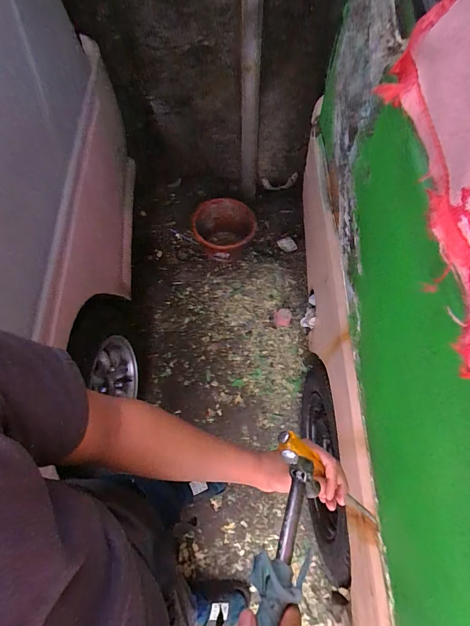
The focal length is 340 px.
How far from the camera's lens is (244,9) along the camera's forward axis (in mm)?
1075

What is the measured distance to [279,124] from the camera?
56.29 inches

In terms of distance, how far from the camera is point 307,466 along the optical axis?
1.146 feet

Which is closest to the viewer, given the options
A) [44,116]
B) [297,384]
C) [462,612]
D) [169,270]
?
[462,612]

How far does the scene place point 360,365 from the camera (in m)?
0.564

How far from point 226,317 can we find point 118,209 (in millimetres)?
610

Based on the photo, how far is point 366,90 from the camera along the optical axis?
0.497 m

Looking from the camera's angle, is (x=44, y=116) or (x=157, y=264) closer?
(x=44, y=116)

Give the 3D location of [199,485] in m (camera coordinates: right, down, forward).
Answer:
(-0.119, 0.577, 1.136)

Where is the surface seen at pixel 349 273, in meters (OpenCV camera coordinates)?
(0.203, -0.069, 0.602)

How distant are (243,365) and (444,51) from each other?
1160mm

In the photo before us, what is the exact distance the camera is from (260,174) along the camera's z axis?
165.2cm

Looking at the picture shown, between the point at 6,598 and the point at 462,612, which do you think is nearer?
the point at 6,598

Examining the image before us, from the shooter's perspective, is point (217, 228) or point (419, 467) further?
point (217, 228)

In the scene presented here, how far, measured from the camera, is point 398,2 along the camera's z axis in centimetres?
42.2

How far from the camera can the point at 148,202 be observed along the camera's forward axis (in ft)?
5.458

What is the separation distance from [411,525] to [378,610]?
192 mm

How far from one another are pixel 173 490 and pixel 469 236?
3.706 ft

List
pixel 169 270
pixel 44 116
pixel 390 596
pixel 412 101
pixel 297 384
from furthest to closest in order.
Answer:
pixel 169 270 → pixel 297 384 → pixel 44 116 → pixel 390 596 → pixel 412 101

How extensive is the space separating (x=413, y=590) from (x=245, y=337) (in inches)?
41.35

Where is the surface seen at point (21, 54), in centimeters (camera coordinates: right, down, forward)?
(-46.9, -56.7, 74.8)

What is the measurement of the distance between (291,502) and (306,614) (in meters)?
1.029

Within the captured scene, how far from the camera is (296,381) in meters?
1.349
